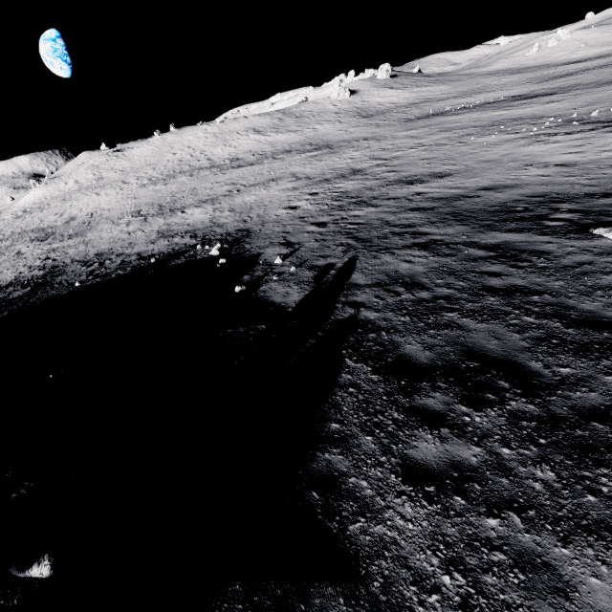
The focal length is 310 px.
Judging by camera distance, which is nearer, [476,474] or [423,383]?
[476,474]

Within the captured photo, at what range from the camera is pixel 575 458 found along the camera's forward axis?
13.2 ft

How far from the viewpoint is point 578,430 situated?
4355mm

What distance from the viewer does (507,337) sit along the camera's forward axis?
636cm

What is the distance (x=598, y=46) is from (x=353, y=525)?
118 meters

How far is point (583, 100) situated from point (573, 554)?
138 ft

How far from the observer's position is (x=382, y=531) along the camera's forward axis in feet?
12.0

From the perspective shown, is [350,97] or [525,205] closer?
[525,205]

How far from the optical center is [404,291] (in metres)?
8.80

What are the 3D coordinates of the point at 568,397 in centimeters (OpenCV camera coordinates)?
(417, 145, 486)

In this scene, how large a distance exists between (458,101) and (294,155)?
30.6m

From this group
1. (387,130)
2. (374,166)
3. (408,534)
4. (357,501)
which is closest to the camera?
(408,534)

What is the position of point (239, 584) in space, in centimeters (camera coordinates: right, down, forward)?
(-71, 297, 326)

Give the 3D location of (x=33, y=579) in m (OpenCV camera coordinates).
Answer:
(-2.97, 2.99, 3.34)

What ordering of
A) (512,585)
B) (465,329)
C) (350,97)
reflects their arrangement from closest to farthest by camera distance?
(512,585), (465,329), (350,97)

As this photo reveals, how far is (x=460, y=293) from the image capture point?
8.22 meters

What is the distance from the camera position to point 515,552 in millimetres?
3285

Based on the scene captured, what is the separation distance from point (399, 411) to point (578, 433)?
7.93 ft

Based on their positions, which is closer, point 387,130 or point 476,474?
point 476,474

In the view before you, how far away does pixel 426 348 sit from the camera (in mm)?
6461

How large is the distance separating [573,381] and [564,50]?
116 meters

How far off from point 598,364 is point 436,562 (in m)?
4.55

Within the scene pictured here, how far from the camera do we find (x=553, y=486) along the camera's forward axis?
379cm
